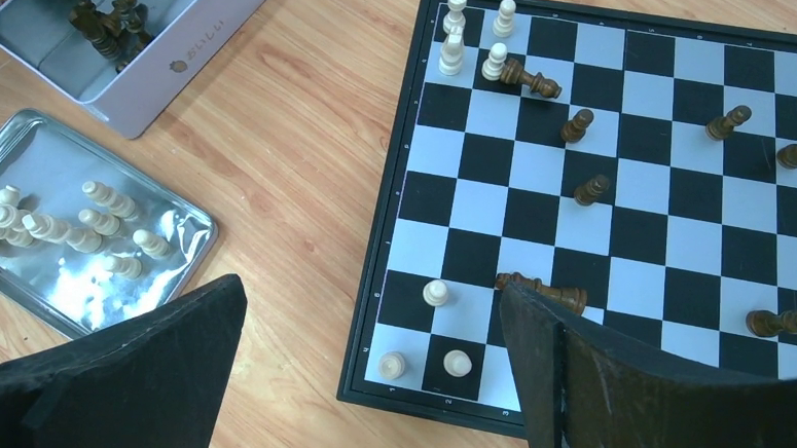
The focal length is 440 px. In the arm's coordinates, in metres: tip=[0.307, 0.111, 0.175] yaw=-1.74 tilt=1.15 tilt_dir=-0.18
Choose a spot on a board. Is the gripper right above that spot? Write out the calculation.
Board: at (693, 250)
Spot straight below the gripper: (380, 322)
Gap right in the image ≈ 0.206 m
Gap up in the image ≈ 0.044 m
Image right, in the arm's axes = (cos(yaw), sin(yaw)) = (cos(-1.74), sin(-1.74)) = (-0.168, -0.986)
Image up, in the arm's axes = (-sin(yaw), cos(yaw)) = (0.986, -0.168)
Move = gap right × image right + gap up × image up = 0.206 × (-0.168, -0.986) + 0.044 × (0.986, -0.168) = (0.009, -0.211) m
Goal = tip + move = (0.307, 0.111) + (0.009, -0.211) = (0.316, -0.100) m
Length of the move = √(0.009² + (-0.211)²) = 0.211 m
Lined up (within 0.02 m)? 0.211 ≥ 0.02, so no
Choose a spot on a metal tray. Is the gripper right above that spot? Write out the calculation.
Metal tray: at (39, 157)
Spot straight below the gripper: (380, 322)
Gap right in the image ≈ -0.266 m
Gap up in the image ≈ 0.129 m
Image right, in the arm's axes = (cos(yaw), sin(yaw)) = (cos(-1.74), sin(-1.74)) = (-0.168, -0.986)
Image up, in the arm's axes = (-sin(yaw), cos(yaw)) = (0.986, -0.168)
Move = gap right × image right + gap up × image up = -0.266 × (-0.168, -0.986) + 0.129 × (0.986, -0.168) = (0.172, 0.241) m
Goal = tip + move = (0.307, 0.111) + (0.172, 0.241) = (0.479, 0.352) m
Length of the move = √(0.172² + 0.241²) = 0.296 m
Lined up (within 0.02 m)? 0.296 ≥ 0.02, so no
